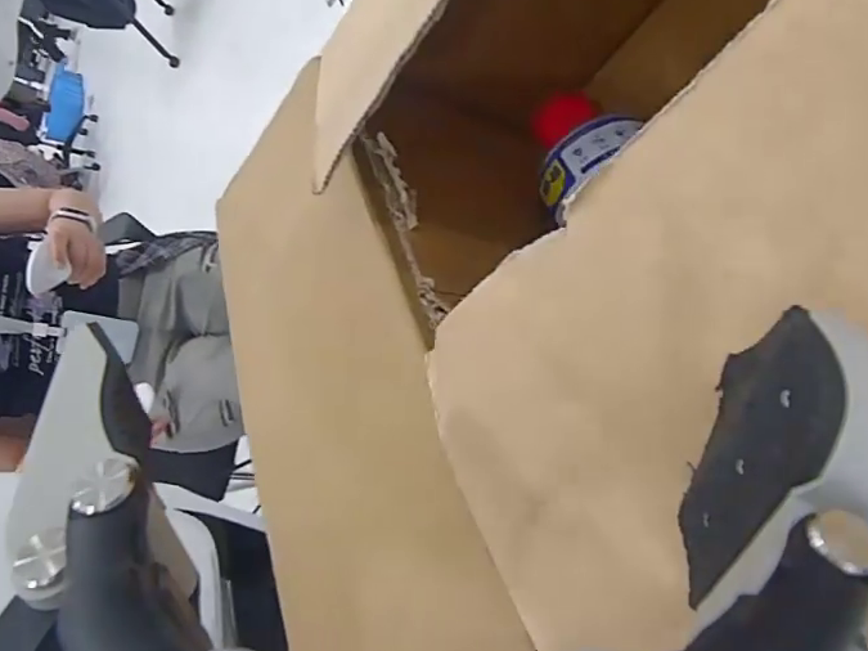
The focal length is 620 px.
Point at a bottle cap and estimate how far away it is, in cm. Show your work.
Location: (562, 117)
Opposite edges: (534, 134), (587, 97)
Size in the image = sqrt((587 - 534)^2 + (134 - 97)^2) = 65 px
Physical size: about 3.3 cm
Distance from the camera = focal length * physical size / size in the image = 620 * 3.3 / 65 = 31.5 cm
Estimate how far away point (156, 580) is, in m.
0.08
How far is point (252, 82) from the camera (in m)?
2.31
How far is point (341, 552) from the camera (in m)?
0.23
